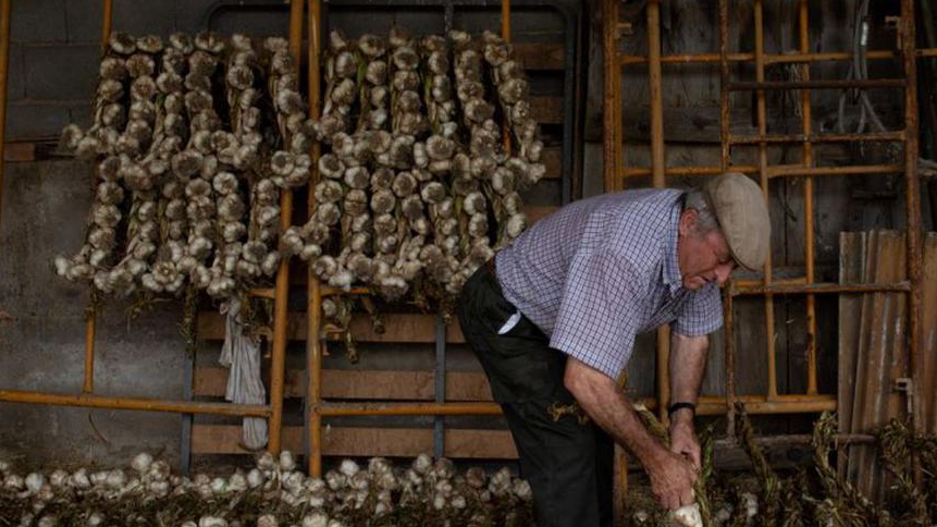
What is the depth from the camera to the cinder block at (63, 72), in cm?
452.0
